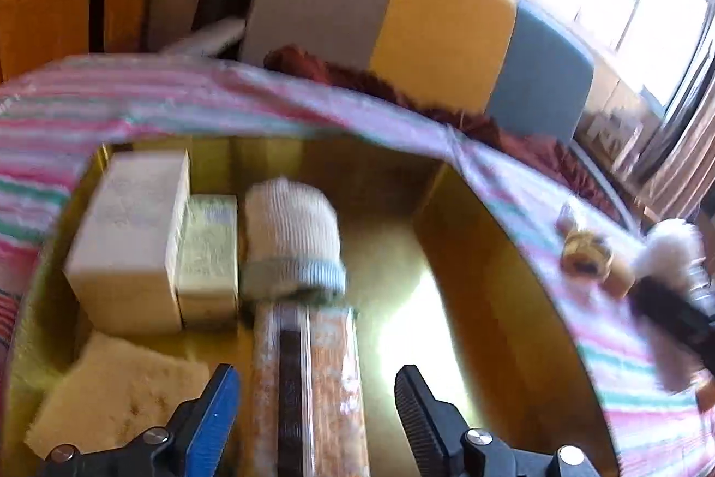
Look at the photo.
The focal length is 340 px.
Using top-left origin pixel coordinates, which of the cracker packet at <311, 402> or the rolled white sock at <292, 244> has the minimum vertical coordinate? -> the rolled white sock
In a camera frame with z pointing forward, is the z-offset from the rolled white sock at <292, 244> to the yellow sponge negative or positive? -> negative
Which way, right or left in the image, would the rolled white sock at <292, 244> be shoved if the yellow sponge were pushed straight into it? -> right
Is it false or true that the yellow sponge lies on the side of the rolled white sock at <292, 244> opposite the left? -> false
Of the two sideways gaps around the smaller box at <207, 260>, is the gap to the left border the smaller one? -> yes
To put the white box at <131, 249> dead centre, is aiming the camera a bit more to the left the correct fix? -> yes
